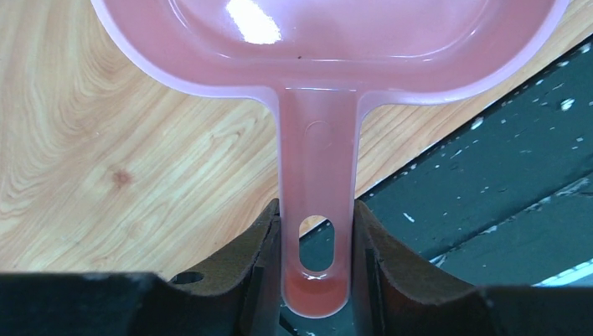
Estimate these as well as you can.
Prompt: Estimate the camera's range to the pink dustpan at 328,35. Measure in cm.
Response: 12.8

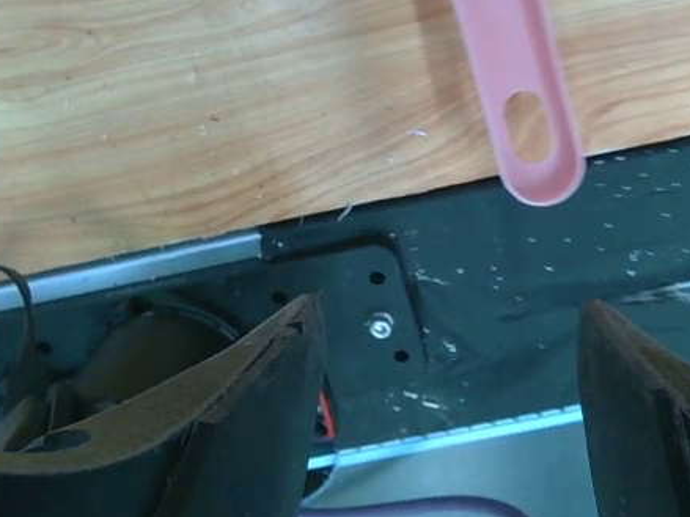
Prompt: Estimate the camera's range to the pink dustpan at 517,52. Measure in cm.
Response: 20.0

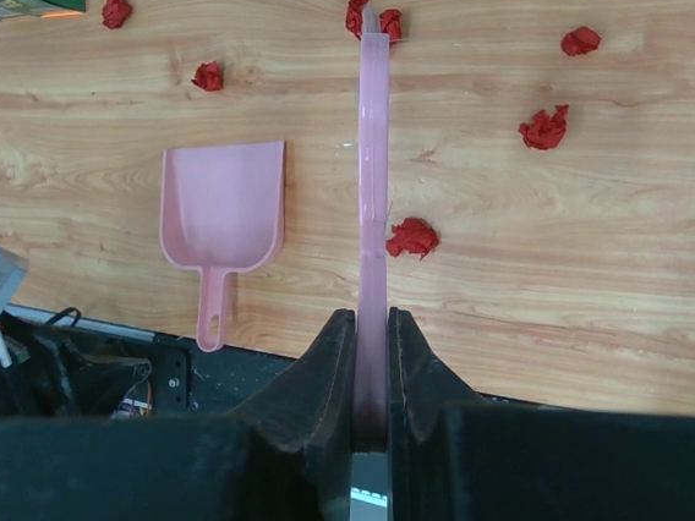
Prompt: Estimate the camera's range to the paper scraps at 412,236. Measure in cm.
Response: 44.6

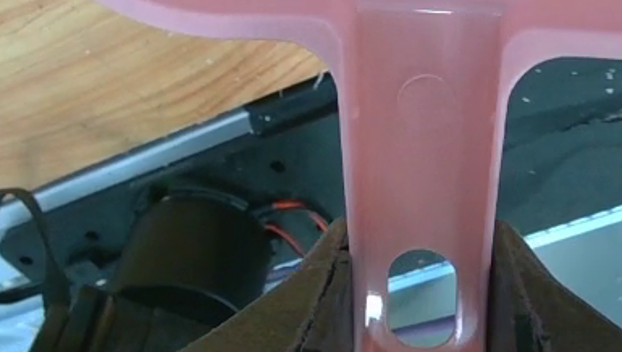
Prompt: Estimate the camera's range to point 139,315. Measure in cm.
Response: 23.7

